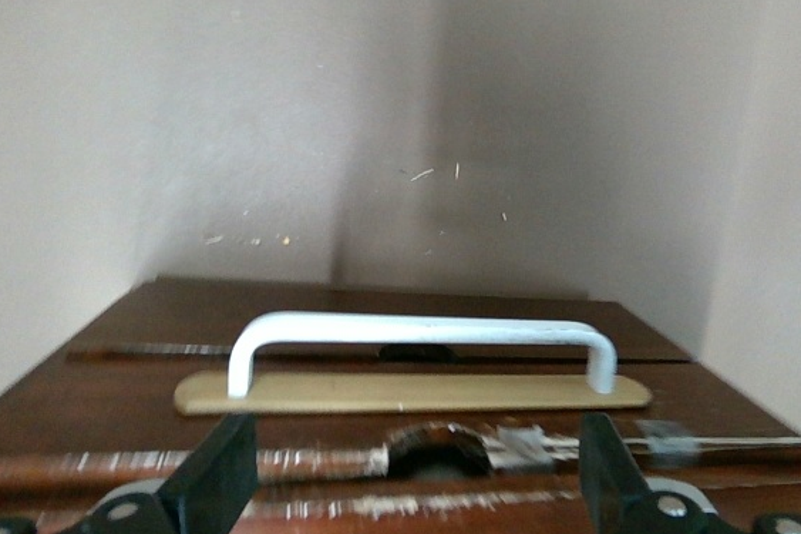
<question>Side of the white handle at (285, 326) with respect to the end effector: left or right?</question>
<answer>Left.</answer>
<question>From the camera's perspective on the wrist, up or down to point at the white handle at (285, 326)?</question>
<answer>Up.</answer>
<question>find the forward offset of the white handle at (285, 326) from the fingertips along the gripper's pointing direction
A rough figure will do.</question>
<answer>Approximately 5 cm.</answer>
